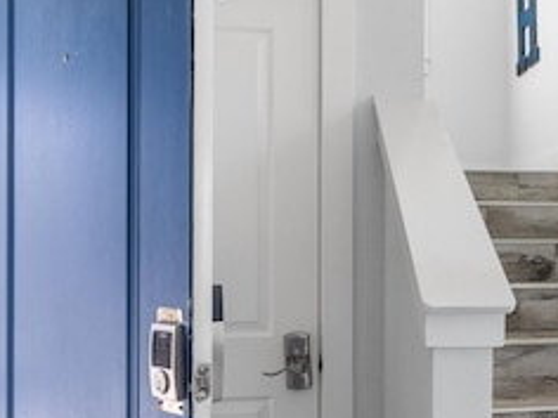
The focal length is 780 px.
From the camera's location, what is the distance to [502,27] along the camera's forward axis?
496cm

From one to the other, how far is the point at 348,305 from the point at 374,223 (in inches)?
10.9

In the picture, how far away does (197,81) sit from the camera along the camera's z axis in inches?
51.2

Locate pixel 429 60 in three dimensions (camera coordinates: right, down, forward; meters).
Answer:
(0.96, -0.94, 4.90)

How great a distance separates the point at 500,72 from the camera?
495 centimetres

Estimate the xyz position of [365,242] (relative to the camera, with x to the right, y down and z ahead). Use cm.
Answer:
(28, 11, 247)

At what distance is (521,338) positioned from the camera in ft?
8.81

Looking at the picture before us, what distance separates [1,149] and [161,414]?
84 centimetres

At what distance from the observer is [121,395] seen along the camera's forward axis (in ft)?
4.80

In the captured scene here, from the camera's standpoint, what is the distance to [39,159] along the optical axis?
1756 mm

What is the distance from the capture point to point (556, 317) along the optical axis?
113 inches

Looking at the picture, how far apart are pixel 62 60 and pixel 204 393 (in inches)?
29.8

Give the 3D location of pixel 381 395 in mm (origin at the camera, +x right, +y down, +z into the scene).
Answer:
(330, 594, 2432)

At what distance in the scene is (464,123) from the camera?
4.95 meters

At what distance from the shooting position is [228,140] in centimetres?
249

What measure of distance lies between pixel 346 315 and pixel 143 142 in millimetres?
1199
